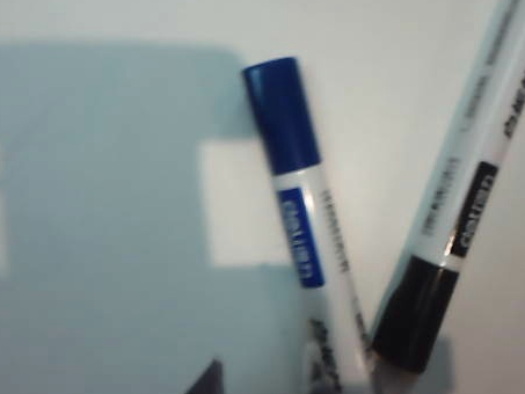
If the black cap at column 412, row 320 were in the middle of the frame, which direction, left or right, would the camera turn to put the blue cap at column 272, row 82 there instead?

left

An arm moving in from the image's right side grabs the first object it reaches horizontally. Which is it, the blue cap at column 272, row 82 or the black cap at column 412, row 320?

the black cap

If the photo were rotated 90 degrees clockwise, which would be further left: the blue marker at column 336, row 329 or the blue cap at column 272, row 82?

the blue marker

